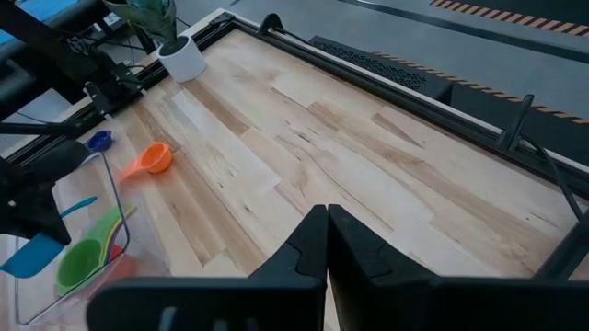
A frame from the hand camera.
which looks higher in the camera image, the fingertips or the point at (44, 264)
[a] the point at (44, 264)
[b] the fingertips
b
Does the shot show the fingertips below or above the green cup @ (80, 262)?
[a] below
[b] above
b
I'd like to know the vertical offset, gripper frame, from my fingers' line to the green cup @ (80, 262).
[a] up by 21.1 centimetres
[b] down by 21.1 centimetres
b
